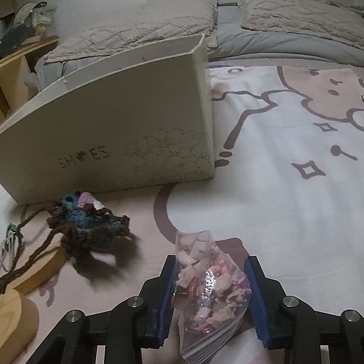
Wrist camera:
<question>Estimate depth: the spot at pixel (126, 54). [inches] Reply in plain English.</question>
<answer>The spot at pixel (126, 54) is at a depth of 13.2 inches.</answer>
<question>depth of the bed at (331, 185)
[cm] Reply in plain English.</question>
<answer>Along the camera's viewing axis, the bed at (331, 185) is 15.4 centimetres out.</answer>
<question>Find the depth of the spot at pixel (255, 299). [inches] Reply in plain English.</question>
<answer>The camera sees the spot at pixel (255, 299) at a depth of 3.0 inches.</answer>
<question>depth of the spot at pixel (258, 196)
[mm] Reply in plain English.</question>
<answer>Relative to the camera, the spot at pixel (258, 196) sits at a depth of 163 millimetres.</answer>
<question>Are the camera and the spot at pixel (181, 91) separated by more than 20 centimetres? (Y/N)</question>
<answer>N</answer>
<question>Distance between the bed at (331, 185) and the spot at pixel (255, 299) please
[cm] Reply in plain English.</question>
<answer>In the real scene, the bed at (331, 185) and the spot at pixel (255, 299) are separated by 13.6 centimetres, point to point.</answer>
